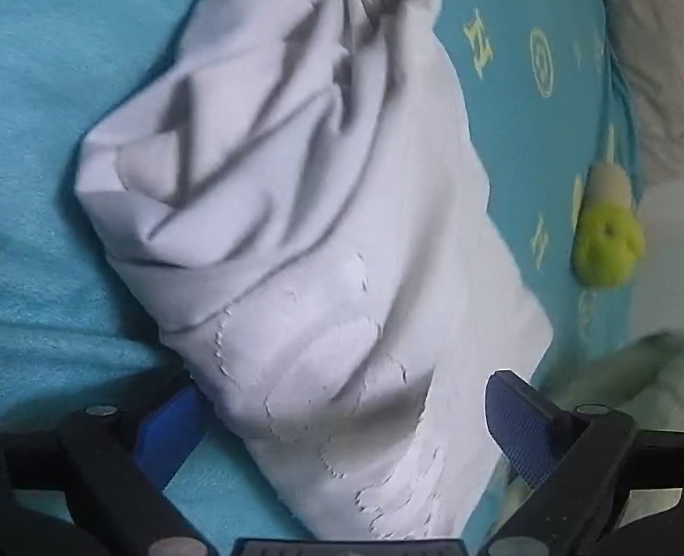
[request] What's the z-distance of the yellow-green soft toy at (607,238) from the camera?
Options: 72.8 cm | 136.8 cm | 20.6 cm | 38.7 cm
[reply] 72.8 cm
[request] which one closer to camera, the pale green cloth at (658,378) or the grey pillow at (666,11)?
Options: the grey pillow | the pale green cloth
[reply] the pale green cloth
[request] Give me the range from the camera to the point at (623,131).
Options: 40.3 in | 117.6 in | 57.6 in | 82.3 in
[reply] 40.3 in
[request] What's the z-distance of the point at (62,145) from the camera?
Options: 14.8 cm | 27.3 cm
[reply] 14.8 cm
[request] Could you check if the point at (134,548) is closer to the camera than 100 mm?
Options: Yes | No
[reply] Yes
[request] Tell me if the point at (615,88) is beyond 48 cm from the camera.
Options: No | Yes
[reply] Yes
